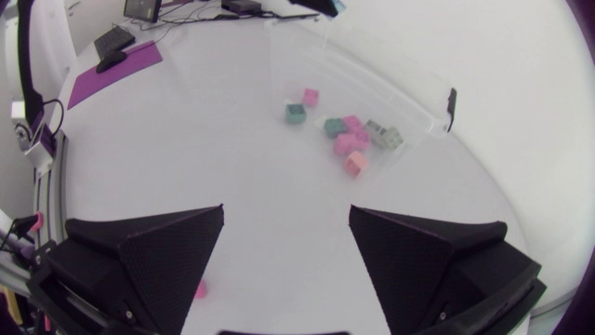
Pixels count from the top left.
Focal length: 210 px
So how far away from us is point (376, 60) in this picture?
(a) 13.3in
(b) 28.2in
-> (a) 13.3in
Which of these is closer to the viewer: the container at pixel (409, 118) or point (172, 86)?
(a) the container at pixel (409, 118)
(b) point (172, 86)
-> (a) the container at pixel (409, 118)
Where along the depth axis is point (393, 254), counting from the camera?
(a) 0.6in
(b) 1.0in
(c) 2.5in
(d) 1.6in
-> (c) 2.5in
